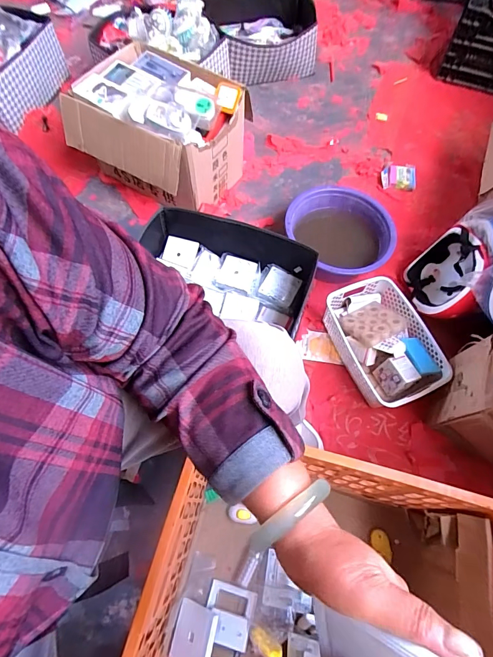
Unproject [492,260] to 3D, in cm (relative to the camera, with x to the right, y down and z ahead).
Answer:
(53.4, -14.7, 76.5)

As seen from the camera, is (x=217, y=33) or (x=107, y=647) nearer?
(x=107, y=647)

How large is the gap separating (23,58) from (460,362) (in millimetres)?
1835

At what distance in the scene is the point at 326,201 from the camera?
1024 millimetres

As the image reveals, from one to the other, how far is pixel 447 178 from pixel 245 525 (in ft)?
4.03

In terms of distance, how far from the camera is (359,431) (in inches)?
31.91

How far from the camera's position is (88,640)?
0.64 metres

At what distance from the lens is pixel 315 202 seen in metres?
1.02

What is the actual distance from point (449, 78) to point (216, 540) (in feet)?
5.82

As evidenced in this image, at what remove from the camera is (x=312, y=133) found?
4.179 feet

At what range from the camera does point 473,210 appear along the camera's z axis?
83.8cm

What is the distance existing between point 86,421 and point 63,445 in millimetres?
22

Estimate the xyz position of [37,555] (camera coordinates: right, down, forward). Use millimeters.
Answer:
(-139, 150, 233)

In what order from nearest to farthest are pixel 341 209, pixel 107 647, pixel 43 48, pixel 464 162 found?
pixel 107 647 < pixel 341 209 < pixel 464 162 < pixel 43 48

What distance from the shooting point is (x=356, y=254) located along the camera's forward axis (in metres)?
1.04

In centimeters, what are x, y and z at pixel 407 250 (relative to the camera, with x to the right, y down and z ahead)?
(47.9, -23.3, 104.4)

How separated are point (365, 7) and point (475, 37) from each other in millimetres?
711

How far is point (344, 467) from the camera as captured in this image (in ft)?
1.67

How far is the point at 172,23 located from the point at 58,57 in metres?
0.52

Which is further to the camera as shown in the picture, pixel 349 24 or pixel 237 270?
pixel 349 24

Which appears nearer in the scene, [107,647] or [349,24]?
[107,647]

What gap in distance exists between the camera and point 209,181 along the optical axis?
1.01 metres

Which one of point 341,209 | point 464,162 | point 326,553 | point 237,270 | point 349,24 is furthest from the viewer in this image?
point 349,24
